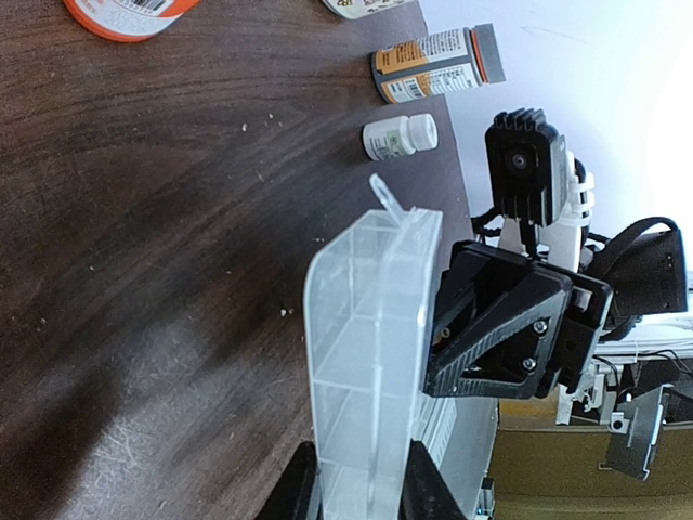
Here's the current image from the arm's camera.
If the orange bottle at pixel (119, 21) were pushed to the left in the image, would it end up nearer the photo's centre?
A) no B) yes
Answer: A)
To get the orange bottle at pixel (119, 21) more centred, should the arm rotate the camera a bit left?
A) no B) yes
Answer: B)
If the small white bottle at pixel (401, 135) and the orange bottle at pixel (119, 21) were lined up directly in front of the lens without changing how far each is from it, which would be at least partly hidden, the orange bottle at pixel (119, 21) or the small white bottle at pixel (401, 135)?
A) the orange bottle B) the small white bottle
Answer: B)
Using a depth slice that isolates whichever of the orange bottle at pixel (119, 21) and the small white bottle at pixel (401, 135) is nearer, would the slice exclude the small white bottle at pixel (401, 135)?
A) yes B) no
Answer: A)
